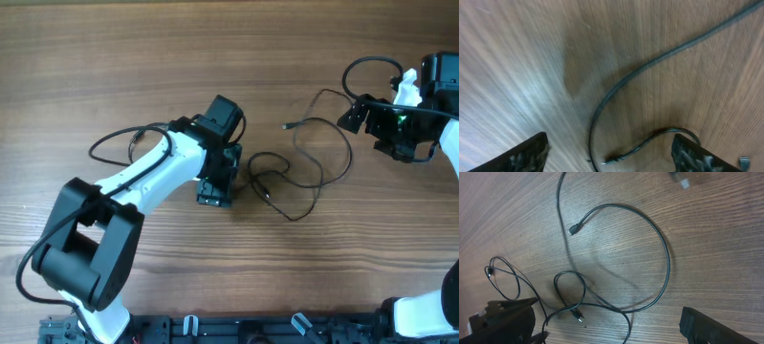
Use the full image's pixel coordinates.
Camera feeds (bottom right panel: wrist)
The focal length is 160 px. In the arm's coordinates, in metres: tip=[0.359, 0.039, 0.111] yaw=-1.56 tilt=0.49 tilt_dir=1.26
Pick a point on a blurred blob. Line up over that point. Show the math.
Blurred blob: pixel (680, 179)
Where the gripper would land: (653, 261)
Offset right in the picture ≈ 0.022 m
Offset up in the picture ≈ 0.095 m
Picture right, in the arm's axes = (cos(yaw), sin(yaw)) = (cos(-1.56), sin(-1.56)) = (0.011, -1.000)
Picture up, in the arm's axes = (-sin(yaw), cos(yaw)) = (1.000, 0.011)
Move = offset right × picture right + offset up × picture up = 0.022 × (0.011, -1.000) + 0.095 × (1.000, 0.011) = (0.095, -0.021) m
New position = tip + move = (0.359, 0.039) + (0.095, -0.021) = (0.454, 0.018) m
Length of the move = √(0.095² + (-0.021)²) = 0.097 m
Already lined up (within 0.02 m)? 0.097 ≥ 0.02, so no
